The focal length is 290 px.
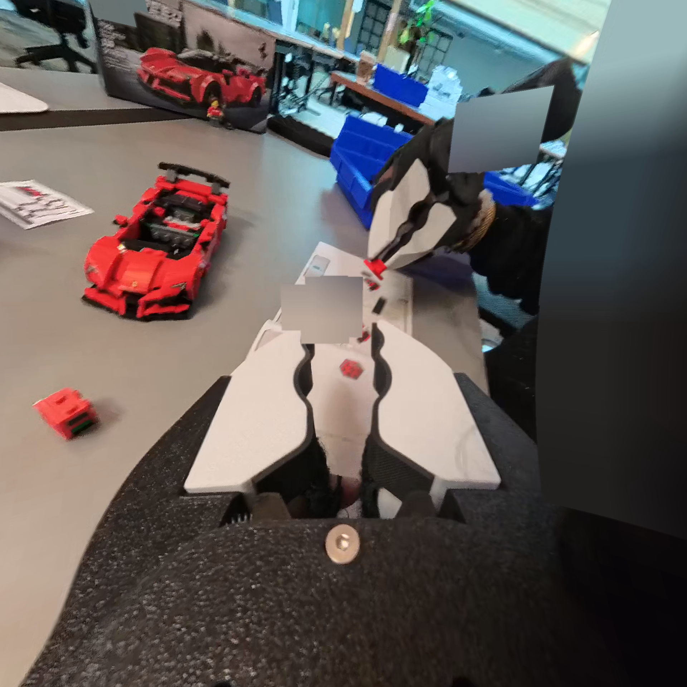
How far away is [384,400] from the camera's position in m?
0.08

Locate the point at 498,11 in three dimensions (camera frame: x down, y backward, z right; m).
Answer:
(-5.311, -4.618, 2.491)

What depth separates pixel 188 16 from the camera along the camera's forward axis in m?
0.45

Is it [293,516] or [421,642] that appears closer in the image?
[421,642]

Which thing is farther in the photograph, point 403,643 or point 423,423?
point 423,423

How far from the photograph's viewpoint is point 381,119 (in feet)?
9.23

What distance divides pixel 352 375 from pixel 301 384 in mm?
111

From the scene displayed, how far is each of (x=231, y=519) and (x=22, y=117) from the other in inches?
21.27

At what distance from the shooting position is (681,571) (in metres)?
0.13

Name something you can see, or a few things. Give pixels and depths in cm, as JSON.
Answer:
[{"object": "booklet", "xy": [394, 293], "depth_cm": 33.1}, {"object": "brick", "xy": [374, 266], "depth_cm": 23.5}, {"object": "partly built red car", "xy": [156, 249], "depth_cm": 21.8}, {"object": "small red block assembly", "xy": [67, 412], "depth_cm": 13.3}, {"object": "printed sheet", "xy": [37, 203], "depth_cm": 24.3}]

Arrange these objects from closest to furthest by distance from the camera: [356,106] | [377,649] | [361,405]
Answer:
[377,649] < [361,405] < [356,106]

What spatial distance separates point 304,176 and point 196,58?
254 mm

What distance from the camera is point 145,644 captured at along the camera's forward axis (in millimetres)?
40

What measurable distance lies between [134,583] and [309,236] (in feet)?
1.18

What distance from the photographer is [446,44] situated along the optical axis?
483.4 centimetres

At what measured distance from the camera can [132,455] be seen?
0.14m

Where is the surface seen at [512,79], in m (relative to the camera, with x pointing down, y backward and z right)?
(-4.328, -4.734, 2.777)

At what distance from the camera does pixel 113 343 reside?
0.595 feet
